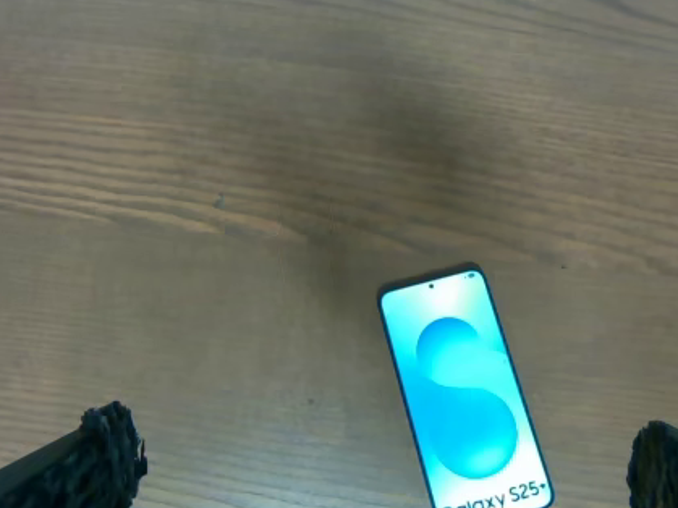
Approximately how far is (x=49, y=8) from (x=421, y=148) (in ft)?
1.021

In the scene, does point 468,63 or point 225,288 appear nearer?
point 225,288

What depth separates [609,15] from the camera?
1.368ft

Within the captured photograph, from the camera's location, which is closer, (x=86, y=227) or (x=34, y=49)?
(x=86, y=227)

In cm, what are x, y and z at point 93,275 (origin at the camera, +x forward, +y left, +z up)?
(36.8, 16.4, -1.5)

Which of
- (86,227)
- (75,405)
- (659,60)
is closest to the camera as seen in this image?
(75,405)

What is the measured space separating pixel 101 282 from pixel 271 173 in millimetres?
136

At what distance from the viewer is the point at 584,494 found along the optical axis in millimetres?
315

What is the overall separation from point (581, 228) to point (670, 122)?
121 mm

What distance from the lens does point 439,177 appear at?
380 millimetres

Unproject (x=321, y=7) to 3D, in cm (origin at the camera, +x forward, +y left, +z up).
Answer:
(42.6, 1.3, 19.7)

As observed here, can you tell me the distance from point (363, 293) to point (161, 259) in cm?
14.0

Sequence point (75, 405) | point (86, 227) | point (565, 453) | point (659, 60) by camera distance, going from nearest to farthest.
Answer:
1. point (565, 453)
2. point (75, 405)
3. point (86, 227)
4. point (659, 60)

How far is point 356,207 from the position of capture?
375 mm

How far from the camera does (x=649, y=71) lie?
0.401 meters

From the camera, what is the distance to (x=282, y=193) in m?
0.380

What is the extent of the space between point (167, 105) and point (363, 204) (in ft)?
0.540

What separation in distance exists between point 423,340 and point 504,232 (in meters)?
0.099

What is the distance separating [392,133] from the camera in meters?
0.392

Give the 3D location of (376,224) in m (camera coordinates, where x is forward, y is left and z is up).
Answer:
(0.371, -0.027, 0.021)

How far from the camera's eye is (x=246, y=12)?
42.7cm

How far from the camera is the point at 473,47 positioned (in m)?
0.411

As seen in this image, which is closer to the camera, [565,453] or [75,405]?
[565,453]
